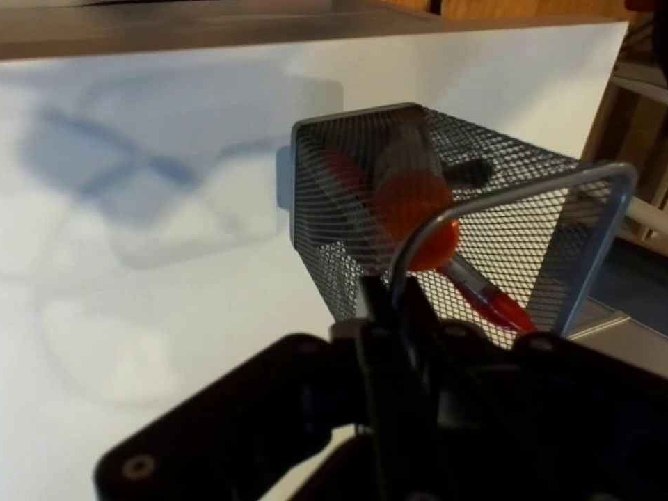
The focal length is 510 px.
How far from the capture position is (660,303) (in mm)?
1425

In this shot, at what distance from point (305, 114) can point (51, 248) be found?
15.0 cm

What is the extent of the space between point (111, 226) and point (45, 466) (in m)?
0.173

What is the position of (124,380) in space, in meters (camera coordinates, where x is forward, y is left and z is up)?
(0.310, 0.131, -0.082)

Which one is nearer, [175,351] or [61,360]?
[61,360]

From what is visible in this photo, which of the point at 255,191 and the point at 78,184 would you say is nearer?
the point at 78,184

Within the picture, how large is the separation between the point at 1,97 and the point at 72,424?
203 millimetres

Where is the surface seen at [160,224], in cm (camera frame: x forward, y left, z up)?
(27.0, 9.4, 1.4)

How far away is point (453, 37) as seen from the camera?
0.303m

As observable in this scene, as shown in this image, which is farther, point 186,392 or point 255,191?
point 186,392

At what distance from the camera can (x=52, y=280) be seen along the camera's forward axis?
0.837ft

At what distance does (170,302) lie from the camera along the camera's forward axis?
0.978 feet

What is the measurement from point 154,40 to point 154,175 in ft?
0.208

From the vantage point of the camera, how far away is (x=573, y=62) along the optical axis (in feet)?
1.184

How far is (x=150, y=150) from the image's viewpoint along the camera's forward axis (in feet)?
0.809

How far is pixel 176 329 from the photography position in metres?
0.311

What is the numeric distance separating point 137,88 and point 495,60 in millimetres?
219

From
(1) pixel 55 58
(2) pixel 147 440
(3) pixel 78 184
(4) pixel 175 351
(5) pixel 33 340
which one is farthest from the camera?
(4) pixel 175 351

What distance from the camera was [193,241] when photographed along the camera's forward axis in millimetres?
284

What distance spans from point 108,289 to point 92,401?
0.082 meters

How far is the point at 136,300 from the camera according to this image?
286 mm

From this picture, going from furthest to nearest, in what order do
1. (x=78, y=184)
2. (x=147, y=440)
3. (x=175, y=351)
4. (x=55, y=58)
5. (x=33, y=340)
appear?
(x=175, y=351) → (x=33, y=340) → (x=78, y=184) → (x=55, y=58) → (x=147, y=440)

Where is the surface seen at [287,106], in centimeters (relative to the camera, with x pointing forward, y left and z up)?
(27.2, 2.5, 7.7)
